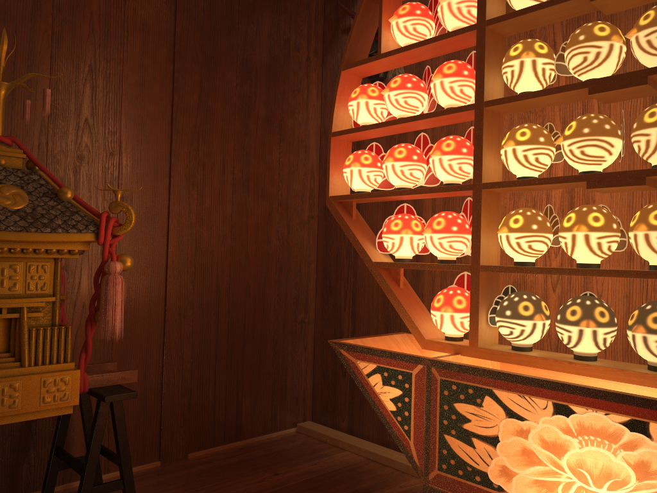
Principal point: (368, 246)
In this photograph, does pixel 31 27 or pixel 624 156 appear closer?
pixel 624 156

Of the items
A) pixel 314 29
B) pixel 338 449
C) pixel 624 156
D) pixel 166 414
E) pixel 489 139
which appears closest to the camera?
pixel 489 139

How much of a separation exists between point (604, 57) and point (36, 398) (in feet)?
5.63

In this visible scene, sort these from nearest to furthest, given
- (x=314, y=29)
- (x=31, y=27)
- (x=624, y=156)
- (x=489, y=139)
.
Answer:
(x=489, y=139), (x=624, y=156), (x=31, y=27), (x=314, y=29)

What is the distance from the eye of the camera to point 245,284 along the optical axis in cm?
263

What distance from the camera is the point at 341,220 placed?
1903mm

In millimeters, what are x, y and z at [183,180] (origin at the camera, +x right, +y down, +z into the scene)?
(-781, -279, 2402)

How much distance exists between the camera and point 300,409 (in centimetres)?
287

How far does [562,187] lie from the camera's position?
4.72 ft

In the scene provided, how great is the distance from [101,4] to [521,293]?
1895 millimetres

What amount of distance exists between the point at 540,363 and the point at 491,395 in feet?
0.50

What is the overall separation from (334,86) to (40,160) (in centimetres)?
142

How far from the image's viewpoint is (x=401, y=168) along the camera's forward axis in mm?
1722

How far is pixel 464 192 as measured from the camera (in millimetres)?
1605

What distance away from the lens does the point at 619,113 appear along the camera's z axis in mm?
1889

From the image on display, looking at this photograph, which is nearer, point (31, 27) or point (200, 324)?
point (31, 27)

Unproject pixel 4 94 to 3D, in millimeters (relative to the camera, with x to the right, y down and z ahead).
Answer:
(-1064, -444, 1660)

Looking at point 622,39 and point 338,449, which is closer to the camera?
point 622,39

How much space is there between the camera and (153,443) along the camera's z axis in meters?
2.32

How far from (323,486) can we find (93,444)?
0.86 metres

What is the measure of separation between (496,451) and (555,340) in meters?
0.80

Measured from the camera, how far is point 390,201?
2.60m

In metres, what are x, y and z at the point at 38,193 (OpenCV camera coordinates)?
(-0.93, -0.15, 1.61)
